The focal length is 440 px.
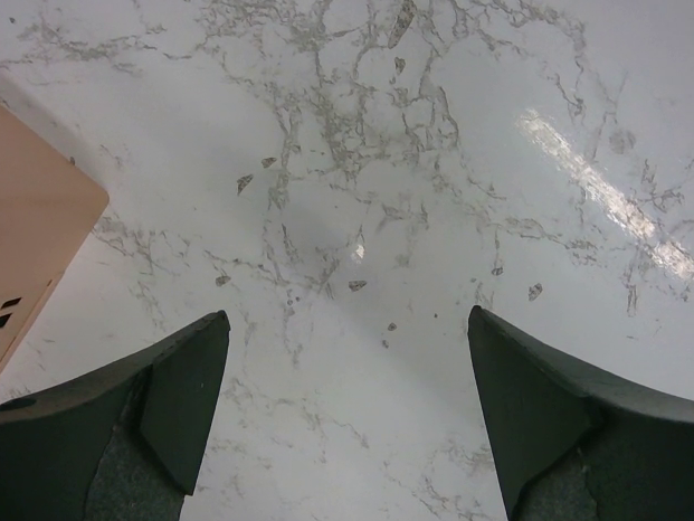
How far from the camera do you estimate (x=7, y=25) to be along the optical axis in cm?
26.6

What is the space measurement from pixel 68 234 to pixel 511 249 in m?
0.263

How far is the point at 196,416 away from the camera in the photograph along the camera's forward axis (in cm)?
11.7

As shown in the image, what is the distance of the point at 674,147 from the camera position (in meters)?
0.229

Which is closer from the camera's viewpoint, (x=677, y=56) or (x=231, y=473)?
(x=677, y=56)

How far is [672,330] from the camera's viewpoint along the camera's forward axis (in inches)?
9.71

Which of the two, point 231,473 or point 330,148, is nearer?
point 330,148

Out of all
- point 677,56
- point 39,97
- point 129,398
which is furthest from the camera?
point 39,97

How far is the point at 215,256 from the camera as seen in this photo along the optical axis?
0.275 metres

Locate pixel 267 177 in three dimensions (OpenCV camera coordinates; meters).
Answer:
(-0.047, -0.049, 0.262)

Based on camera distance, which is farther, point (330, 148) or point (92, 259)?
point (92, 259)

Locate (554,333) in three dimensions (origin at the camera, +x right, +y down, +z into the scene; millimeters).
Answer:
(123, 43, 256)

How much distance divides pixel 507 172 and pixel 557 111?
40 millimetres

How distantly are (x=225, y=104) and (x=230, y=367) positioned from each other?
0.164 m

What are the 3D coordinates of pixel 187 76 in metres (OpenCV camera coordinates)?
(-0.094, -0.108, 0.257)

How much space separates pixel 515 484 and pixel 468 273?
0.160 metres

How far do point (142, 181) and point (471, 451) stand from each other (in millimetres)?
268

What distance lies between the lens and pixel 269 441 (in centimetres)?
29.4

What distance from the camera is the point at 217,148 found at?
0.861 ft

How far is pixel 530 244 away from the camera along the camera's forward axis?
0.248m

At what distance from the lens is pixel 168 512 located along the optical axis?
3.93 inches

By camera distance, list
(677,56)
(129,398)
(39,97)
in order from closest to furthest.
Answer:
(129,398) < (677,56) < (39,97)

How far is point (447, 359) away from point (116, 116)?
9.87 inches
